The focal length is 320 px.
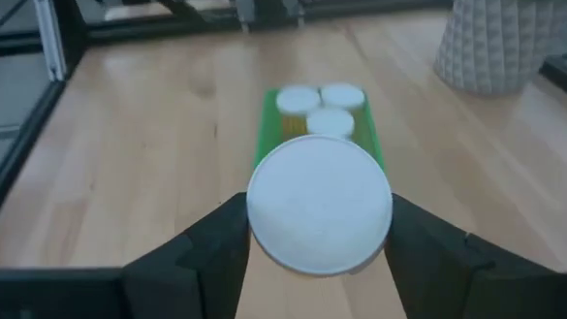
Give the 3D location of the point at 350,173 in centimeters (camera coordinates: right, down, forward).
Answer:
(2.1, 0.4, 10.1)

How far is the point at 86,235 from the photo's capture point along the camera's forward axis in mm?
302

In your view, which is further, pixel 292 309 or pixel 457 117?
pixel 457 117

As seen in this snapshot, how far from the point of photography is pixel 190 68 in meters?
0.512

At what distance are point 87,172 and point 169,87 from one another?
17.6 centimetres

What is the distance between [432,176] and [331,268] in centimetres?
28.8

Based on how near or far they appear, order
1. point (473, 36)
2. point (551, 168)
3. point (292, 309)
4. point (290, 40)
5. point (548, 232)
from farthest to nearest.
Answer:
1. point (290, 40)
2. point (473, 36)
3. point (551, 168)
4. point (548, 232)
5. point (292, 309)

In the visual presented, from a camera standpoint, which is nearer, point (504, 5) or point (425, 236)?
point (425, 236)

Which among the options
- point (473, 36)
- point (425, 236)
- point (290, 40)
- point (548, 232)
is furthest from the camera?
point (290, 40)

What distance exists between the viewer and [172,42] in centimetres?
58.0

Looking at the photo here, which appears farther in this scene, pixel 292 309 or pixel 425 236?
pixel 292 309

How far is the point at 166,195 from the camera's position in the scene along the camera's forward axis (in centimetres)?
33.2

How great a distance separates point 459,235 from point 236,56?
1.682 feet

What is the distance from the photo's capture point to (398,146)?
0.370 metres

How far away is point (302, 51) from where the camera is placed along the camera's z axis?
53.6 centimetres

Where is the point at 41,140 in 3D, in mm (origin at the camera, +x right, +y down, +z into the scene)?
(-314, -25, 401)

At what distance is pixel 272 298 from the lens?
25.7 cm

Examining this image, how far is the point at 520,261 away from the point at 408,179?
287mm

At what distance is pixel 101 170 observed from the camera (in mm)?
359

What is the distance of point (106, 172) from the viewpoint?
35.8 cm

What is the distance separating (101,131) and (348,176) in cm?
40.4

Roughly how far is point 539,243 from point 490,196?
0.057 m

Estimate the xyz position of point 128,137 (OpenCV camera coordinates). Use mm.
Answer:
(-197, -28, 398)
